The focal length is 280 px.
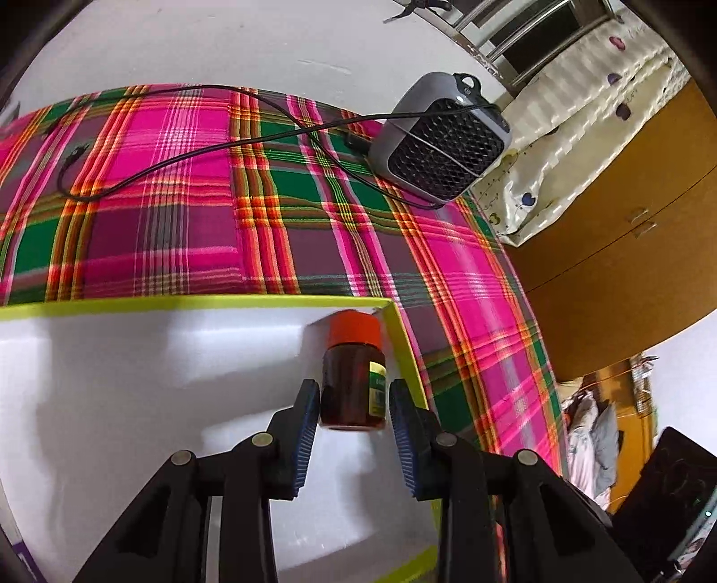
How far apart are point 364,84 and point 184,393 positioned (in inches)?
22.58

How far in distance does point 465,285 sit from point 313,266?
0.16m

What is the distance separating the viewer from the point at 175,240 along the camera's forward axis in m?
0.13

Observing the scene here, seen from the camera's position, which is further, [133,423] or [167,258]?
[167,258]

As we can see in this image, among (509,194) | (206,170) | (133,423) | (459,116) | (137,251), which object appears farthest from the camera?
(509,194)

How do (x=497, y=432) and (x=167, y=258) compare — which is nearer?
(x=167, y=258)

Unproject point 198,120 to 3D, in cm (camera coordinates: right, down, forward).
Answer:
(-13.9, -17.3, 16.9)

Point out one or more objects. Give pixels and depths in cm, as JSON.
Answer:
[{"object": "yellow-edged tray", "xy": [406, 345], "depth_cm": 14.2}, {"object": "yellow-green label", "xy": [377, 389], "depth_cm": 11.5}, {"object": "amber bottle", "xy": [352, 388], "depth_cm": 11.2}]

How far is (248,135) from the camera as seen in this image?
0.628ft

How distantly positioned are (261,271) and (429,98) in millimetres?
196

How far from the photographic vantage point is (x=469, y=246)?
0.980 ft

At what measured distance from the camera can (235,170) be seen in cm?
17.1

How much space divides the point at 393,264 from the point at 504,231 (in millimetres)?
642

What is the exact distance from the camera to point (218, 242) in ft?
0.48

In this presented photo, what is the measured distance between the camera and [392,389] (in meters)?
0.11

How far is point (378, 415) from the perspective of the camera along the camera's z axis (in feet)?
0.36

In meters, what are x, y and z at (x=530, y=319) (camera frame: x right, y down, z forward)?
(0.241, 0.006, 0.322)

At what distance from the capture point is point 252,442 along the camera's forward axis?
0.252ft
